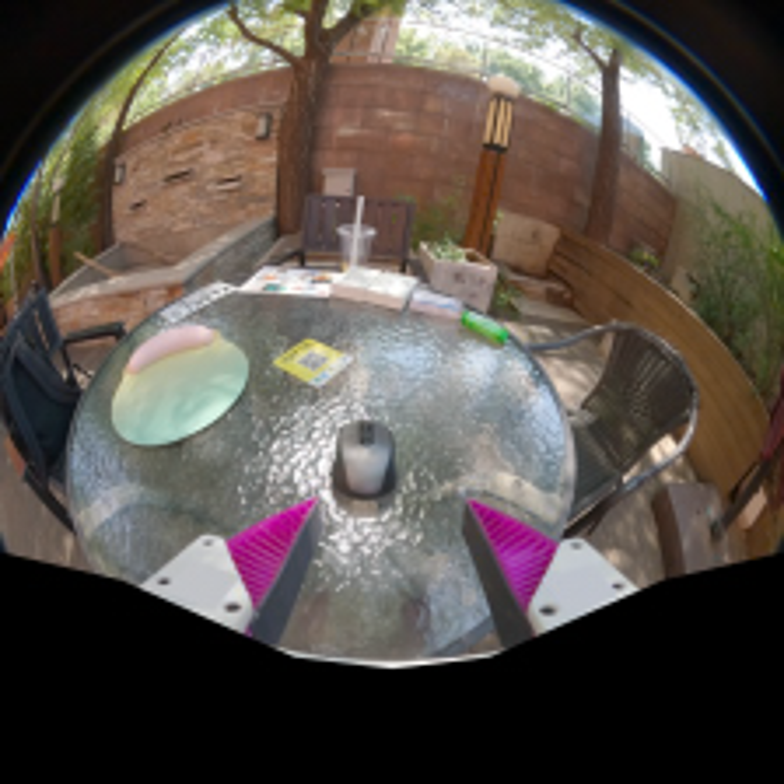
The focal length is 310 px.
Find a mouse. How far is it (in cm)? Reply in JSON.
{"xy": [362, 467], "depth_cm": 27.2}
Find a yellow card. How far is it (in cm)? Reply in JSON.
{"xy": [313, 362], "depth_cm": 42.5}
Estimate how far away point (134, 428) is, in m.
0.277
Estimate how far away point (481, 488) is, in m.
0.302
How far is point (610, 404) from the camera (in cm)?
84.9
